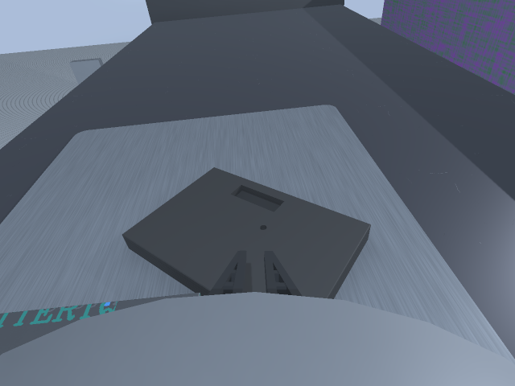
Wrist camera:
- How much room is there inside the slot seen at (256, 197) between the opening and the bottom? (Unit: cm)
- 0.6 centimeters.
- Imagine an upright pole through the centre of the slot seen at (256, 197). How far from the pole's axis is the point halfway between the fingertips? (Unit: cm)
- 8.5 centimeters.
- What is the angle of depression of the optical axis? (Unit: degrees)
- 38 deg.
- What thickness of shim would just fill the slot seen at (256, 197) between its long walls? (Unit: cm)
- 1.4 centimeters.
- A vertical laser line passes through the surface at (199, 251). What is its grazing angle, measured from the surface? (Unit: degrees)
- 90 deg.
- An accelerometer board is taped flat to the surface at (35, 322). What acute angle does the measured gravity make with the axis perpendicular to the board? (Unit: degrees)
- 0 deg.
